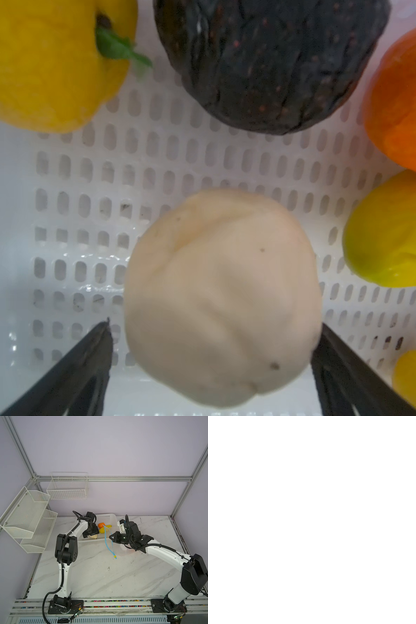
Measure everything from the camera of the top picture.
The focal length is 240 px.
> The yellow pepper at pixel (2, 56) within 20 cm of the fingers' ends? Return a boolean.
true
